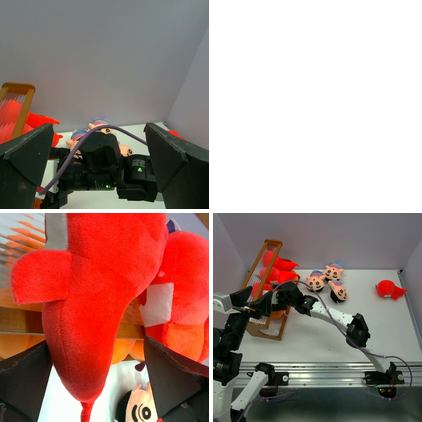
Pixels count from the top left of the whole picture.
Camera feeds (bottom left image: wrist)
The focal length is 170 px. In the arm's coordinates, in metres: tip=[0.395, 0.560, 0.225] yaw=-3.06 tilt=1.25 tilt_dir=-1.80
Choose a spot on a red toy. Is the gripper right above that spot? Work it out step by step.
Red toy: at (95, 291)
Where the gripper would land: (98, 340)
Error right in the image ≈ -0.029 m
Error up in the image ≈ 0.027 m
Image right, in the arm's axes = (cos(yaw), sin(yaw)) = (cos(-3.06), sin(-3.06)) = (-0.997, -0.082)
Image up, in the arm's axes = (-sin(yaw), cos(yaw)) = (0.082, -0.997)
Move = error right * image right + error up * image up = -0.029 * (-0.997, -0.082) + 0.027 * (0.082, -0.997) = (0.031, -0.025) m
New position = tip + move = (0.395, 0.560) + (0.031, -0.025) = (0.426, 0.535) m
Distance to move = sqrt(0.031^2 + (-0.025)^2) = 0.040 m
Lined up (within 0.02 m)? 0.040 >= 0.02, so no
